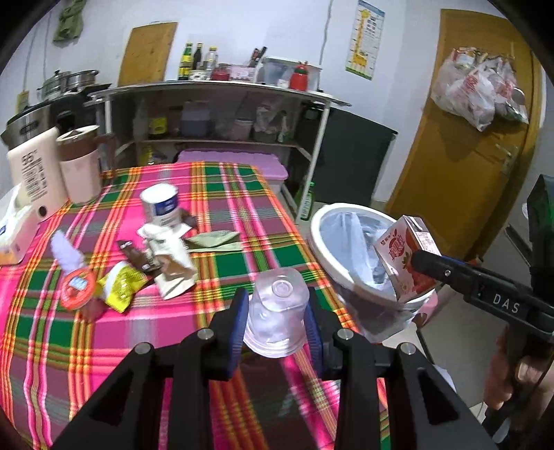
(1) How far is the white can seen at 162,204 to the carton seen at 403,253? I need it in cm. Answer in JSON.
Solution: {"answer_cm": 26.2}
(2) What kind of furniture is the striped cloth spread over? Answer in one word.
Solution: Table
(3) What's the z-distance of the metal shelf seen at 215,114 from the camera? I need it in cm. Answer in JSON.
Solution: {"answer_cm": 107.9}
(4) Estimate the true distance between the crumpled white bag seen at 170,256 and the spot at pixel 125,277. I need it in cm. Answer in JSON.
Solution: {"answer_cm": 6.0}
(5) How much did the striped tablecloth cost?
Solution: The photo can't show what the tablecloth cost.
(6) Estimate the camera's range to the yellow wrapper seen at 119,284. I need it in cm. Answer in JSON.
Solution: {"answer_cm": 16.6}
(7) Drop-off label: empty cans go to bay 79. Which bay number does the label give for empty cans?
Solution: The label gives bay 79 for empty cans.
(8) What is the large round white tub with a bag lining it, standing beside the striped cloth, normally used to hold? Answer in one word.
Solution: Trash
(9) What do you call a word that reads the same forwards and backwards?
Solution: A palindrome
